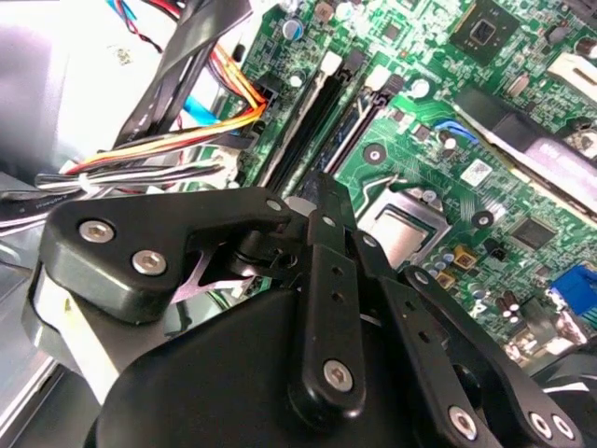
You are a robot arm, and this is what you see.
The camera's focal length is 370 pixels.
For the surface at (358, 162) versus the surface at (421, 67), closer to the camera is the surface at (421, 67).
Measured from the camera, the closer of the surface at (419, 86) and the surface at (413, 392) is the surface at (413, 392).
As far as I can tell, the surface at (109, 176) is 15.4 centimetres from the camera.
